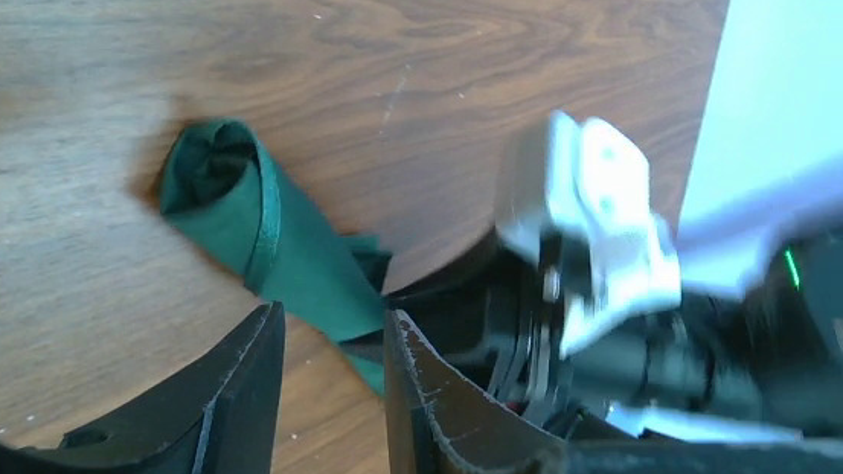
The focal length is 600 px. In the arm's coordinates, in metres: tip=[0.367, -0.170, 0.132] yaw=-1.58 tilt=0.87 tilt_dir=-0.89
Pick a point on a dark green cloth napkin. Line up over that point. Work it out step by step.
Dark green cloth napkin: pixel (227, 197)
Going straight down, the gripper lands at: (132, 205)
Offset right in the image: about 0.027 m
Offset up in the image: about 0.004 m
Image right, in the arm's axes = (cos(yaw), sin(yaw)) = (cos(-1.58), sin(-1.58)) = (-0.009, -1.000)
Image up, in the arm's axes = (-sin(yaw), cos(yaw)) = (1.000, -0.009)
Move = offset right * image right + offset up * image up = 0.027 * (-0.009, -1.000) + 0.004 * (1.000, -0.009) = (0.004, -0.027) m
Target = tip + move = (0.367, -0.170) + (0.004, -0.027) = (0.371, -0.197) m
Distance to move = sqrt(0.004^2 + (-0.027)^2) = 0.027 m
Lined up already (within 0.02 m)? 0.027 >= 0.02, so no
